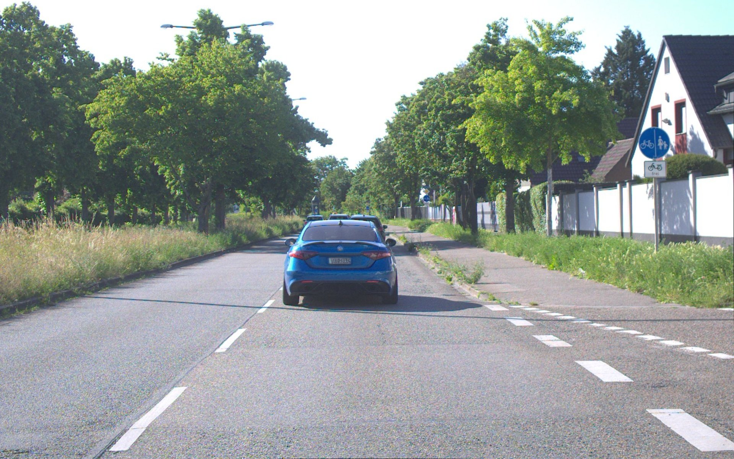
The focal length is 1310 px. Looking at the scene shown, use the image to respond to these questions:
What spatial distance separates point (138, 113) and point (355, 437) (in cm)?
5053

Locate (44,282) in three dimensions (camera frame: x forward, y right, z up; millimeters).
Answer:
(22413, -5478, -979)

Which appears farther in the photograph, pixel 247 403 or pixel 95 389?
pixel 95 389

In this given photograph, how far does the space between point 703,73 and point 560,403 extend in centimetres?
4268

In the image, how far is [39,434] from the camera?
8.89 meters

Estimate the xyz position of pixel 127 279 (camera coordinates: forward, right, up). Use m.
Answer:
(28.72, -5.19, -1.19)

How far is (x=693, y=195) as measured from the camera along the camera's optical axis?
3529 centimetres

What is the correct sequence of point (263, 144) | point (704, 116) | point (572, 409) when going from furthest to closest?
1. point (263, 144)
2. point (704, 116)
3. point (572, 409)

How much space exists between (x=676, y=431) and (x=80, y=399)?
4878mm

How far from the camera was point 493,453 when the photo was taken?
801 centimetres

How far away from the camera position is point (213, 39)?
6908 cm

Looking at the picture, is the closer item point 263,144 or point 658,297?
point 658,297

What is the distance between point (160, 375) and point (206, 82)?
47071mm

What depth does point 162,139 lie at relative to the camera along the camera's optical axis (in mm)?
58766

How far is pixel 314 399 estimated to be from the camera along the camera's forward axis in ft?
34.3

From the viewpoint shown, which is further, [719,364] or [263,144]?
[263,144]

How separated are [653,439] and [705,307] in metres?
10.7

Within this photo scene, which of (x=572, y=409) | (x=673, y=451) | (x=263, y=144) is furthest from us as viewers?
(x=263, y=144)

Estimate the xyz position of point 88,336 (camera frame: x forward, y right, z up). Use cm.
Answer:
(1617, -341, -136)

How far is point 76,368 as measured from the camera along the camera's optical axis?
1286cm

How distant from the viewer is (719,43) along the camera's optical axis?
170 feet

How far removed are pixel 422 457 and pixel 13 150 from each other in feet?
225

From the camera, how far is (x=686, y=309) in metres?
18.5
